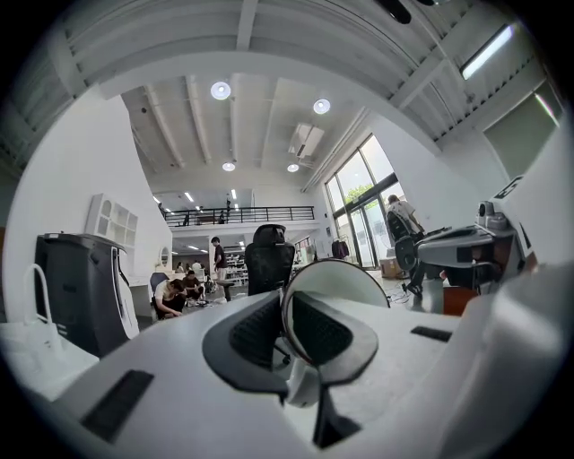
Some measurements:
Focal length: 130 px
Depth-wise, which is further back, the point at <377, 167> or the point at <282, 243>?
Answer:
the point at <377, 167>
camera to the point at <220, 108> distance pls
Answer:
approximately 3.69m
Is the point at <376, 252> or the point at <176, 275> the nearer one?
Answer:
the point at <176, 275>
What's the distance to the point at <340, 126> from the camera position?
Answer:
approximately 4.43m
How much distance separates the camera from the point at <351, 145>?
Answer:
approximately 4.52m
